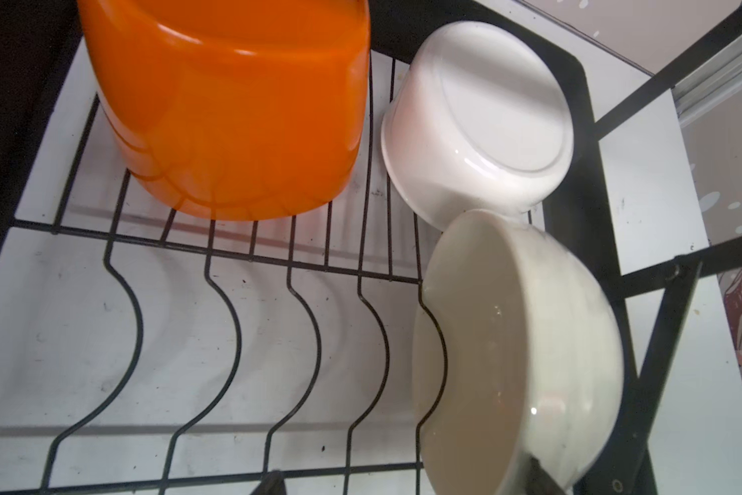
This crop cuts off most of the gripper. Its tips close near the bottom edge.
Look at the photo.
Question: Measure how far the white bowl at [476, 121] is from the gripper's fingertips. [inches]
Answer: 6.1 in

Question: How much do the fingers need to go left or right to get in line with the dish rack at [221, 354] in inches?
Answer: Left: 3.4 in

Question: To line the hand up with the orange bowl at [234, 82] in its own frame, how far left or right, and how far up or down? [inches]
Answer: Left: 2.2 in / up: 3.8 in

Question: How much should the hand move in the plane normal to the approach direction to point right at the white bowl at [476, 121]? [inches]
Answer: Right: 1.5 in / up: 3.3 in

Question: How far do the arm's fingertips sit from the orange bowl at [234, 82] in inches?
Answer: 5.1 in

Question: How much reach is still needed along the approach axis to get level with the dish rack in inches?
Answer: 2.8 in

